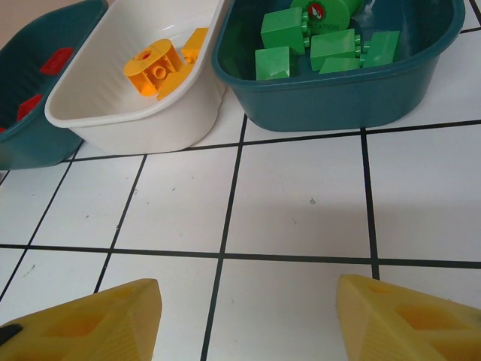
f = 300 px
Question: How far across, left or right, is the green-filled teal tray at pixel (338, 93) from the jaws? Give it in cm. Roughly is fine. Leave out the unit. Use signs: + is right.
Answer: +6

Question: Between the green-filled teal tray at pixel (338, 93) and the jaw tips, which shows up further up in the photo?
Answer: the green-filled teal tray at pixel (338, 93)

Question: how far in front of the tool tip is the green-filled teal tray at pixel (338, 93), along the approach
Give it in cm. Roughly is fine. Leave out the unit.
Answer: 13

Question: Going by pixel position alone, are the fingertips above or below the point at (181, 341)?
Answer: above

